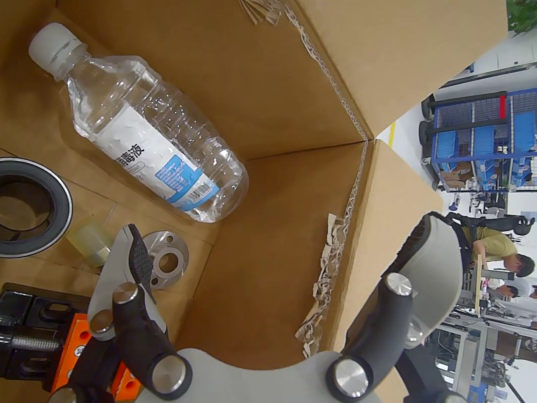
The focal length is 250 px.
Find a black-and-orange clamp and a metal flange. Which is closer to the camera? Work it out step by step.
Black-and-orange clamp: pixel (31, 326), depth ≈ 16.8 cm
Metal flange: pixel (165, 258), depth ≈ 24.3 cm
Comparison: 16.8 < 24.3
Closer to the camera: black-and-orange clamp
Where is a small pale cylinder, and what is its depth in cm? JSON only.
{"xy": [92, 236], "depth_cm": 19.4}
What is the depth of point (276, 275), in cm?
20.5
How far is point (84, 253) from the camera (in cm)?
19.3
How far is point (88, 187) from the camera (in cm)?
20.5
